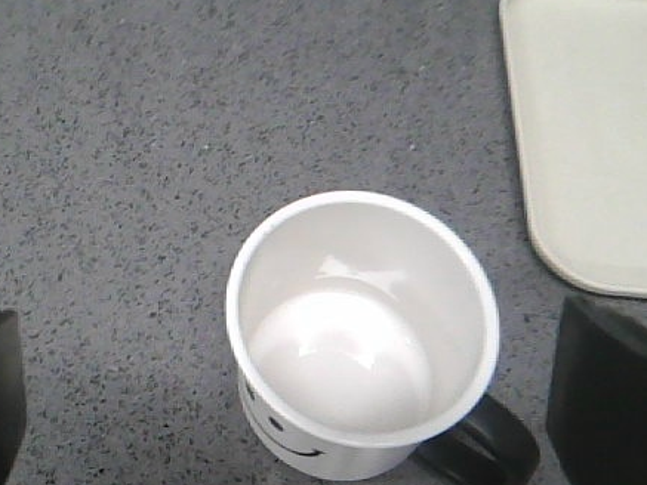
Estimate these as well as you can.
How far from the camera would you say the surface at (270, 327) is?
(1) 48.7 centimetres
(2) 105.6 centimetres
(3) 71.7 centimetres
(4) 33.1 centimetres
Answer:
4
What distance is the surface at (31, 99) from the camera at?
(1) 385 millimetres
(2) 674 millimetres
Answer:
1
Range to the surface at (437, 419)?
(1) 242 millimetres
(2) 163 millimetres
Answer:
1
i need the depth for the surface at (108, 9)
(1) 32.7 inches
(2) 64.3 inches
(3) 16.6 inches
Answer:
3
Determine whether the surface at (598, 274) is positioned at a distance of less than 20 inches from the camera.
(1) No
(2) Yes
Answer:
2
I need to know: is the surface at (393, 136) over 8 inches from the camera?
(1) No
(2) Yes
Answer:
2
